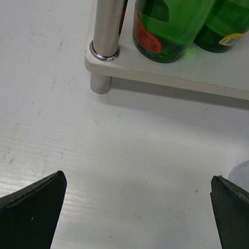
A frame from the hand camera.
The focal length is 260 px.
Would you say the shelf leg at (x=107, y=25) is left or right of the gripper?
left

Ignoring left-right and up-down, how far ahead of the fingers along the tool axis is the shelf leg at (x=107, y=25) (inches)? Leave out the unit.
5.6

